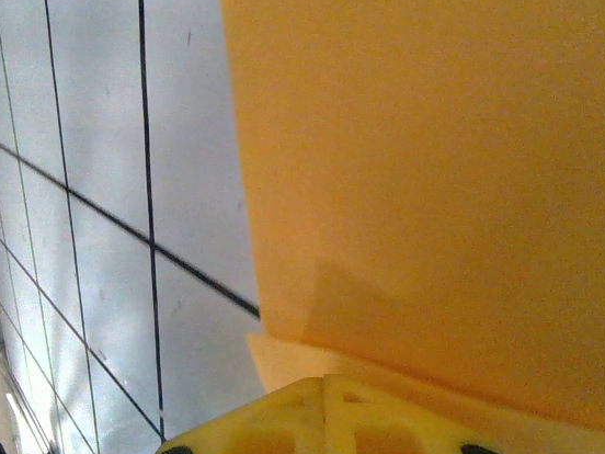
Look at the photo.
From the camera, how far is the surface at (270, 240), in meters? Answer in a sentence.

The distance from the camera to the surface at (270, 240) is 0.12 meters.

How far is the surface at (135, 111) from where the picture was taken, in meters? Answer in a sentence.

Along the camera's viewing axis, the surface at (135, 111) is 0.16 meters out.

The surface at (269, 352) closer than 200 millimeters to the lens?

Yes

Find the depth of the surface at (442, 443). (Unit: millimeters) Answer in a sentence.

In camera coordinates, the surface at (442, 443) has a depth of 62 millimeters.

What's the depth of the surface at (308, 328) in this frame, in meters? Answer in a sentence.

In camera coordinates, the surface at (308, 328) has a depth of 0.11 meters.

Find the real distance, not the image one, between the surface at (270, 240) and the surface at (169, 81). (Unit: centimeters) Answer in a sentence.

From the surface at (270, 240) to the surface at (169, 81) it is 7 centimeters.

